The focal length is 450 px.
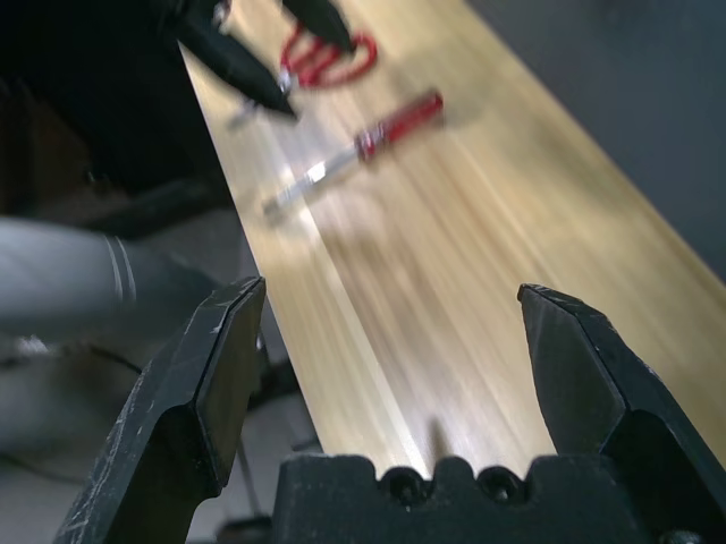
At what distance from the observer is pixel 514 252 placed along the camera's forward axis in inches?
12.82

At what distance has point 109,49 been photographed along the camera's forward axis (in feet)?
2.57

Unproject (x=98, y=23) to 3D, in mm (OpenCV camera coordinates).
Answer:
(-422, -415, 729)

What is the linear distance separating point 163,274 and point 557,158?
14.81 inches

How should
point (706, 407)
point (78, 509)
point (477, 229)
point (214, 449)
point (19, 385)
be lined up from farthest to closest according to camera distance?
point (19, 385)
point (477, 229)
point (706, 407)
point (214, 449)
point (78, 509)

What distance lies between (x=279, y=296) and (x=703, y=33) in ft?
1.01

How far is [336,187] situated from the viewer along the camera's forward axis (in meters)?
0.36

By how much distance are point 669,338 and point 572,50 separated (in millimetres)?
233

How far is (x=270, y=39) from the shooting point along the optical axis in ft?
1.51

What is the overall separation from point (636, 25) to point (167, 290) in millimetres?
441

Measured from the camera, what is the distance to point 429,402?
0.939ft

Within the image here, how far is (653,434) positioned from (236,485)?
0.90 metres

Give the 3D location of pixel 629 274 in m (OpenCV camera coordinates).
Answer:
(0.191, 0.000, 0.308)

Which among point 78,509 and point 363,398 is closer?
point 78,509

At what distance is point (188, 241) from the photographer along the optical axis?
1.09 meters

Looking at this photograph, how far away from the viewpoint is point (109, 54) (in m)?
0.80

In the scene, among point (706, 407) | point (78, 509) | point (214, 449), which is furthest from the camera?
point (706, 407)

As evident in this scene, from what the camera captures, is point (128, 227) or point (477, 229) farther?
point (128, 227)

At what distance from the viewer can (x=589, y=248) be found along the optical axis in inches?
12.63

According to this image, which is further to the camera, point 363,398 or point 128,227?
point 128,227

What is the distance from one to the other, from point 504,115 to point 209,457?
0.38 meters

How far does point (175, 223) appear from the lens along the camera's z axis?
1.09m

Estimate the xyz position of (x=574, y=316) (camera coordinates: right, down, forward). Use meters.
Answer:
(0.049, 0.009, 0.099)
